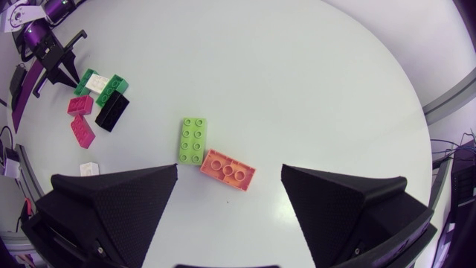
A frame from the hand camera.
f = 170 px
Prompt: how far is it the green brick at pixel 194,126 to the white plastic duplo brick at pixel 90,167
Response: 7.3 in

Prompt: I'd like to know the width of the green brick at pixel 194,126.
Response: 1.3 in

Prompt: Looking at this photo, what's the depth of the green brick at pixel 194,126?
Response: 8.7 in

